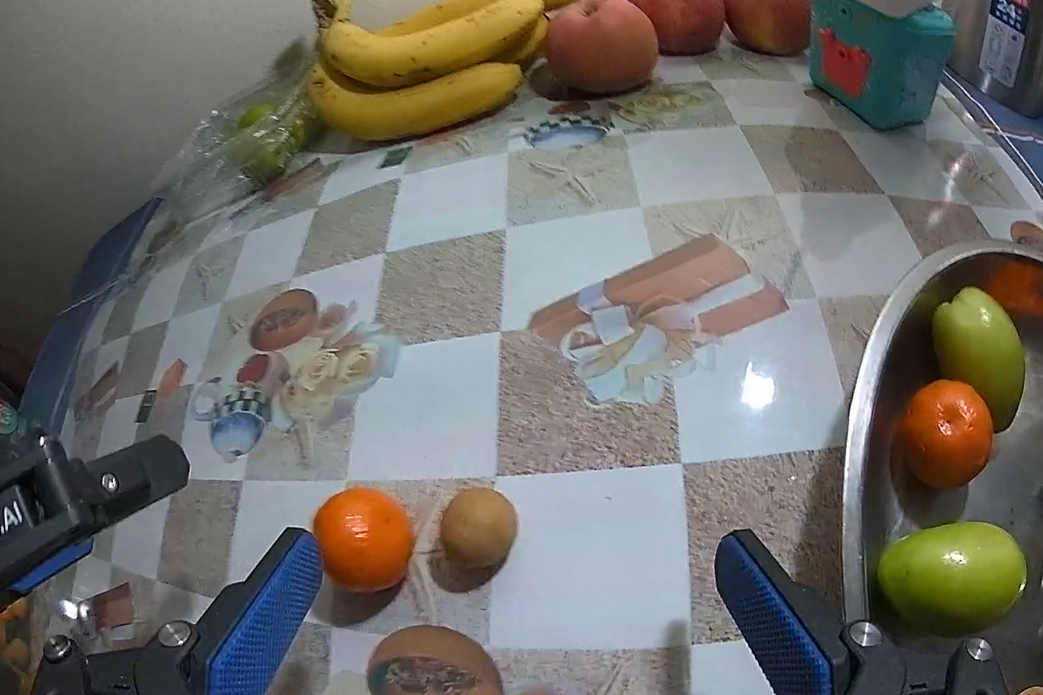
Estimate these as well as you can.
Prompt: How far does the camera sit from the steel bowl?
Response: 4.5 inches.

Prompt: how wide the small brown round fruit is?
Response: 1.0 inches.

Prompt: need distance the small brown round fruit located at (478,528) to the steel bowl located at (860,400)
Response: 4.9 inches.

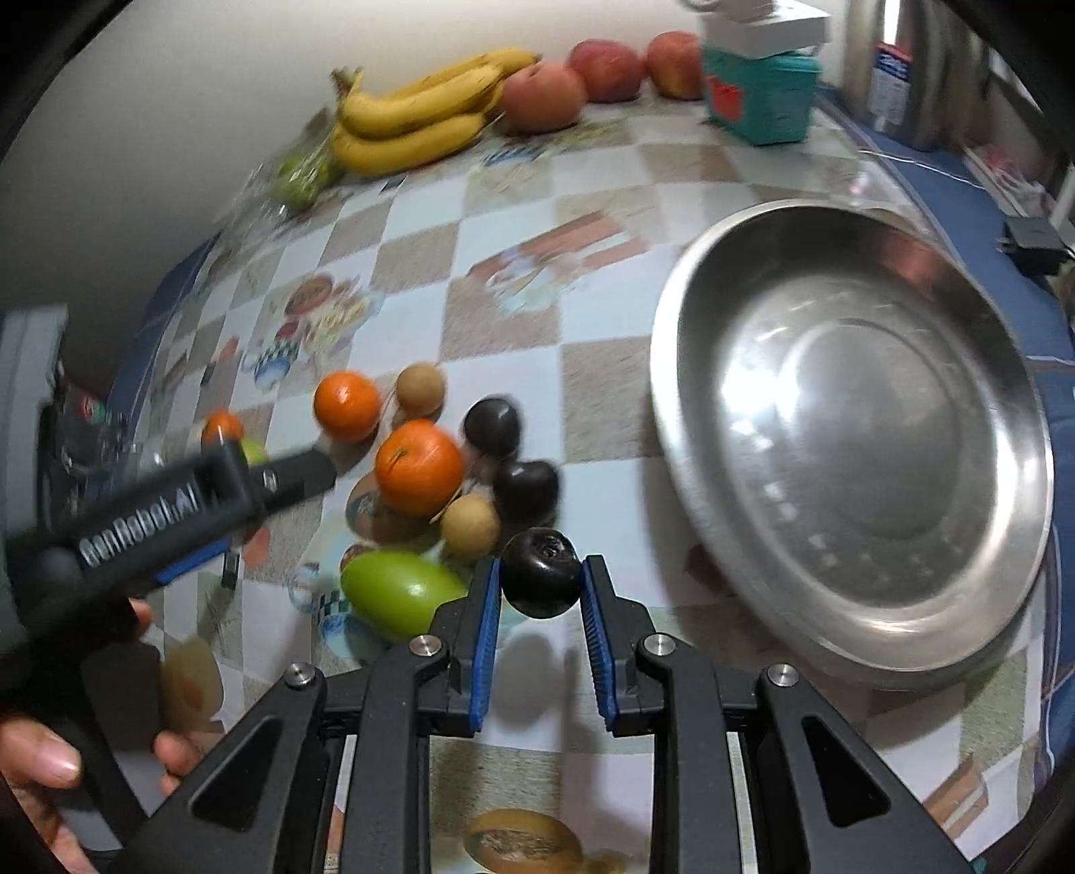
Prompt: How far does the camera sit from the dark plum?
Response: 4.3 inches.

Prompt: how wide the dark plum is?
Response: 0.9 inches.

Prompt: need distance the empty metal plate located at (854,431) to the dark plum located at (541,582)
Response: 6.1 inches.

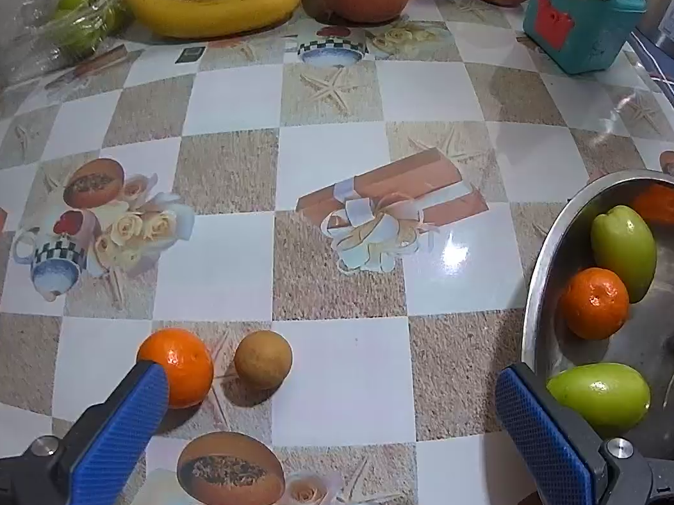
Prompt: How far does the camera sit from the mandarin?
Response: 6.1 inches.

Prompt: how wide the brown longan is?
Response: 1.0 inches.

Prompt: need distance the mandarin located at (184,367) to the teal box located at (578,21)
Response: 13.4 inches.

